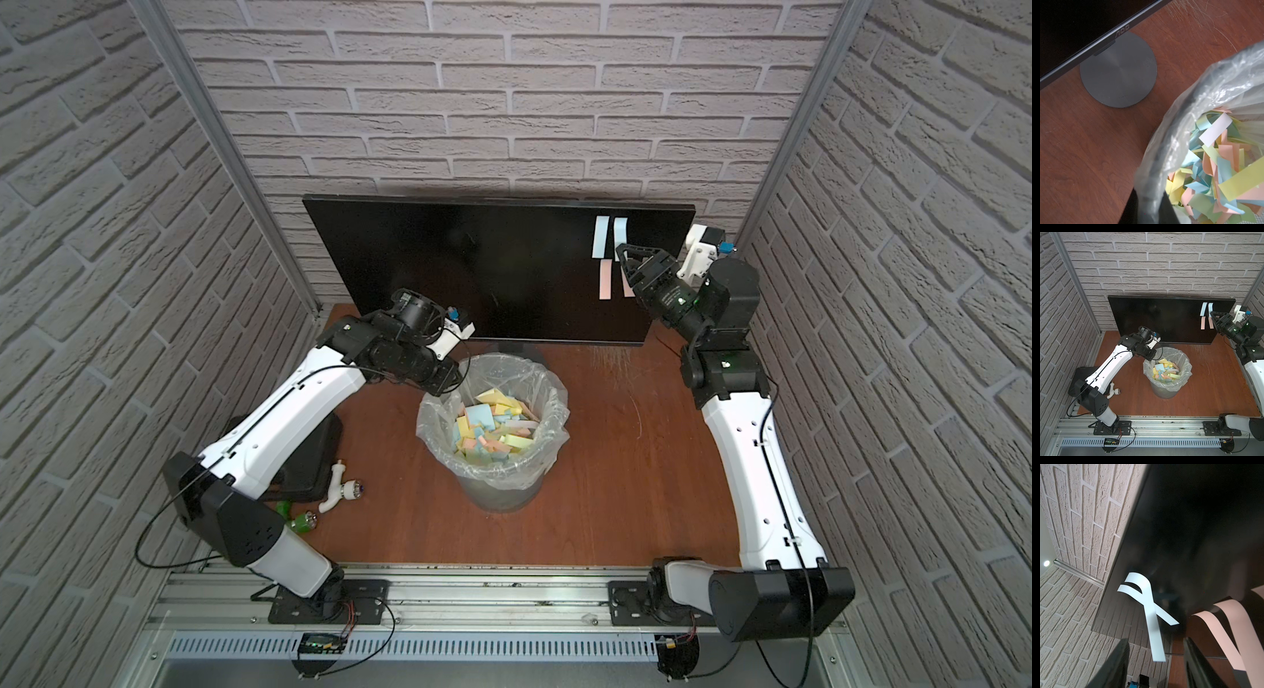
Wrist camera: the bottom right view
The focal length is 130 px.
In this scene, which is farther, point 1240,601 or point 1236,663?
point 1236,663

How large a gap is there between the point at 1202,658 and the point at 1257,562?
0.200ft

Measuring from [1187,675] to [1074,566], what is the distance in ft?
3.142

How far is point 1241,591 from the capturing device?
0.095m

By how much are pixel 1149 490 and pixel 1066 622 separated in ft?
3.023

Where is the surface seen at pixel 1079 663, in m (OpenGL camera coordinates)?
(-0.395, -0.448, -0.711)

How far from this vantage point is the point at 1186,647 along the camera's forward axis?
0.089 metres

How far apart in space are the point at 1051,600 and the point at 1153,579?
922 millimetres

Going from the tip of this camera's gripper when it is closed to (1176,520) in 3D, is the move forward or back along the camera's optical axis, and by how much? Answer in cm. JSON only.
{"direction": "back", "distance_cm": 3.2}

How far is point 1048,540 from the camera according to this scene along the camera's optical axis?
2.330 feet

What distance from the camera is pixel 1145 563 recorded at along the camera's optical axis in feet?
0.319

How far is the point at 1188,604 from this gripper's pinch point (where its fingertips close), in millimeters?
55

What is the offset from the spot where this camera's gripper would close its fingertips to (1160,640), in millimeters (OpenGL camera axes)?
(2, 1, -6)

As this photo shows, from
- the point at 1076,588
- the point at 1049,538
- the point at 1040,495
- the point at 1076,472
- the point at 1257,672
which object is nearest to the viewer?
the point at 1257,672

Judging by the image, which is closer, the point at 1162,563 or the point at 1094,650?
the point at 1162,563

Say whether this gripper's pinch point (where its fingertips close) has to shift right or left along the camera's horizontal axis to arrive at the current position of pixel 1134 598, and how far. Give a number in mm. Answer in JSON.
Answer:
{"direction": "left", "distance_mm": 24}

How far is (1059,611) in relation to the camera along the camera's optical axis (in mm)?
779

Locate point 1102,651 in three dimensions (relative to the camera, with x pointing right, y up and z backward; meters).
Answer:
(-0.295, -0.419, -0.773)

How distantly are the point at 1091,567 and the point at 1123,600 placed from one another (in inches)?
28.94

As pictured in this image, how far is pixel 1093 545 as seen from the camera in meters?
0.636

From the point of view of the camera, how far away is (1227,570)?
0.082 m

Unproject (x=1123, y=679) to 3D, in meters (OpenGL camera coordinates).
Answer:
(-0.018, -0.062, -0.083)

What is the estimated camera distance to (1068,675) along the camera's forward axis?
67.6 centimetres

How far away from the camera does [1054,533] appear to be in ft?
2.167

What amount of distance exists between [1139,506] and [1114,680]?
85 mm

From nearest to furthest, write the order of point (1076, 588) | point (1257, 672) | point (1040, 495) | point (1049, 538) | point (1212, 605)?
1. point (1257, 672)
2. point (1212, 605)
3. point (1040, 495)
4. point (1049, 538)
5. point (1076, 588)

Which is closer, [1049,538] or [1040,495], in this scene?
[1040,495]
